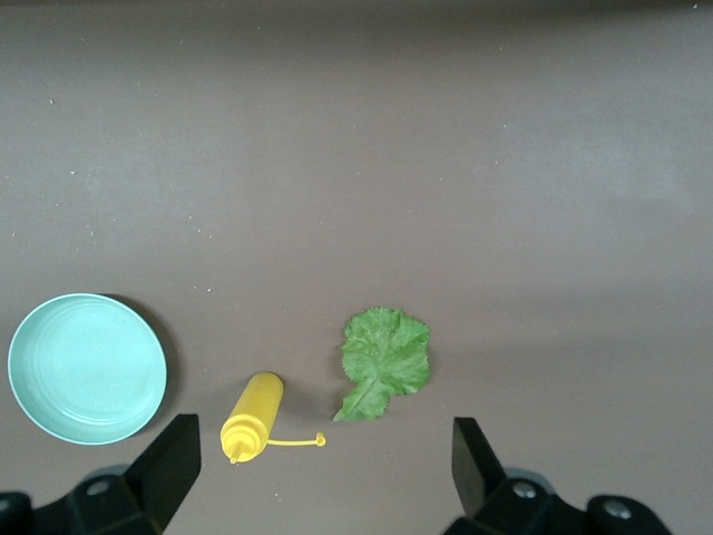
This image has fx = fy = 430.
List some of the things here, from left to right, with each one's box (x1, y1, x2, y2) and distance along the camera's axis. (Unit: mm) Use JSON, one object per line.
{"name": "turquoise plate", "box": [8, 293, 167, 445], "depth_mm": 564}
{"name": "yellow squeeze bottle", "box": [221, 372, 325, 464], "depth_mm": 423}
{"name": "green leaf", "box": [334, 308, 429, 420], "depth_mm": 555}

